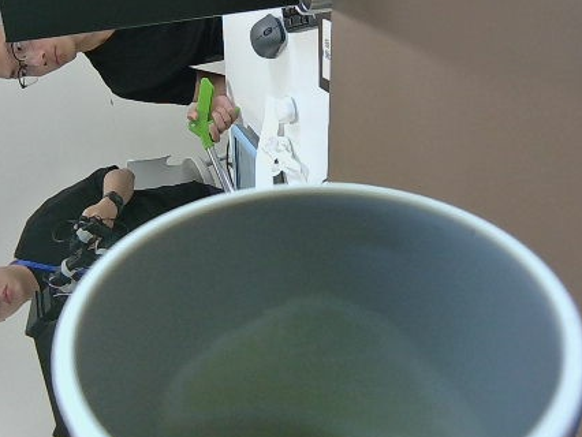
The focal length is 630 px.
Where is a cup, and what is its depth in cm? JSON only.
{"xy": [331, 320], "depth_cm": 15.5}
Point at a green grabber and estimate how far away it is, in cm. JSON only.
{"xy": [197, 126], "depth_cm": 142.8}
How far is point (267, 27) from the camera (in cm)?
110.9
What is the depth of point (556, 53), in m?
0.429
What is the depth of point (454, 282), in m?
0.137
